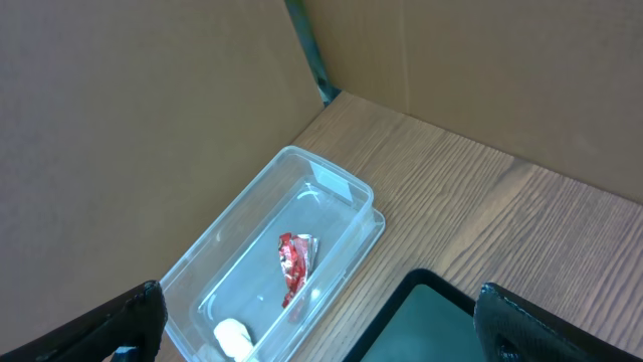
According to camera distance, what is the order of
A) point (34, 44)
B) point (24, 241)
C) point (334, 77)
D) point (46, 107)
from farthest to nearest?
point (334, 77) > point (24, 241) > point (46, 107) > point (34, 44)

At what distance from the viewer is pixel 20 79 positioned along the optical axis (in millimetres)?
335

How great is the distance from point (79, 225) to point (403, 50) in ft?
1.771

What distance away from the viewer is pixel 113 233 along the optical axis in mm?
493

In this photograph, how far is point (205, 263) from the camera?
0.517 metres

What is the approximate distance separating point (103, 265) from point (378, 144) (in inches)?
19.79

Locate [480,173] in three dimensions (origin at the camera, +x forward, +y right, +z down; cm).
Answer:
(52.1, 26.0, -1.0)

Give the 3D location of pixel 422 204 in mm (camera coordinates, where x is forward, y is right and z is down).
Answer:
(523, 167, 40)

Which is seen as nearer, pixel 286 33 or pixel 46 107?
pixel 46 107

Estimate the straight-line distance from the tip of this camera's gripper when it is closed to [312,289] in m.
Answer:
0.354

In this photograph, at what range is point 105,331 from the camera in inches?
2.76

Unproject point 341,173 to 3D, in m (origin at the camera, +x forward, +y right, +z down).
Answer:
(0.495, 0.034, -0.009)

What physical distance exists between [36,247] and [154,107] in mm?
237

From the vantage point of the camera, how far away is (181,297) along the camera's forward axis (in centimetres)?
50.1

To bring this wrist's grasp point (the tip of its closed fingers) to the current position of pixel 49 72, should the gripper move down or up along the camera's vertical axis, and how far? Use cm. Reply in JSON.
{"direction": "up", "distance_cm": 15.1}

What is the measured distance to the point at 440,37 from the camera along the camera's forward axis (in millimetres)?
445

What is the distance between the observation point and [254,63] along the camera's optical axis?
548 millimetres

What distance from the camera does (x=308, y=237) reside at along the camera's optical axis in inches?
20.69

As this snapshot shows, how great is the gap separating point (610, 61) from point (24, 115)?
0.622 m

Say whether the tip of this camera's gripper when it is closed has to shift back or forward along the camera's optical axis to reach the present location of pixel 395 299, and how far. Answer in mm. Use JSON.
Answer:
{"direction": "forward", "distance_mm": 357}

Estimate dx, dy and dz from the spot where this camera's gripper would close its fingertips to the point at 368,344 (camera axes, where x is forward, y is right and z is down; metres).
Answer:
(0.341, 0.067, 0.186)

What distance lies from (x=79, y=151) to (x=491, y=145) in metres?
0.601

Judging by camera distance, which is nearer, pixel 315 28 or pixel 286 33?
pixel 286 33

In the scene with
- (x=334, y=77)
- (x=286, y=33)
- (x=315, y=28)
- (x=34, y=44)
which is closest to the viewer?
(x=34, y=44)

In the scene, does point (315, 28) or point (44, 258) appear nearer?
point (44, 258)

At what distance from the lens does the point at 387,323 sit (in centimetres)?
44.3

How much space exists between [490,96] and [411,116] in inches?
6.90
